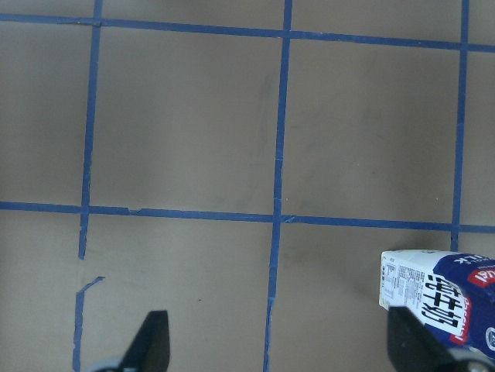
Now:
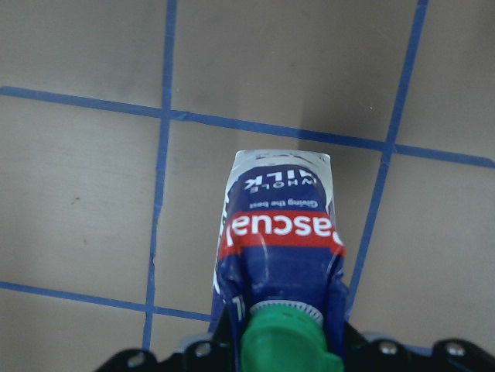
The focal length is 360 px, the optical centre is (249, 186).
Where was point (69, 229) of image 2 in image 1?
[191, 330]
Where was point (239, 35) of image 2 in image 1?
[331, 154]
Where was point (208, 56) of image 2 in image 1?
[309, 172]
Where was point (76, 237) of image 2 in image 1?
[197, 337]
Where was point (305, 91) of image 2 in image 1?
[385, 191]
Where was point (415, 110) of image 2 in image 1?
[470, 197]
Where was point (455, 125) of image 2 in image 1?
out of view
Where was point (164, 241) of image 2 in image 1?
[278, 331]
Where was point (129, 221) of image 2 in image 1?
[247, 315]
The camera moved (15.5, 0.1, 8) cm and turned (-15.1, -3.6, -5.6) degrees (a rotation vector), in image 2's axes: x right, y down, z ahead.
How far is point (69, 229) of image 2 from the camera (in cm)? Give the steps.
Match in image 1: (191, 330)
Lens distortion: small
With the camera's turn undone = (191, 330) rotated by (15.1, 3.6, 5.6) degrees = (209, 223)
Shift in x = 209 - 69 = 140 px
Pixels from centre = 209 - 249 = -40 px
Depth = (focal length * move right - pixels from centre * move ahead) / shift = (360 * 15.5 - (-40) * 8) / 140 = (5580 - (-320)) / 140 = 5900 / 140 = 42.1 cm
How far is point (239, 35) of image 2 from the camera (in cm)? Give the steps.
Match in image 1: (331, 154)
Lens distortion: small
With the camera's turn undone = (331, 154) rotated by (15.1, 3.6, 5.6) degrees = (369, 63)
Shift in x = 369 - 239 = 130 px
Pixels from centre = 369 - 249 = 120 px
Depth = (focal length * move right - pixels from centre * move ahead) / shift = (360 * 15.5 - 120 * 8) / 130 = (5580 - 960) / 130 = 4620 / 130 = 35.5 cm
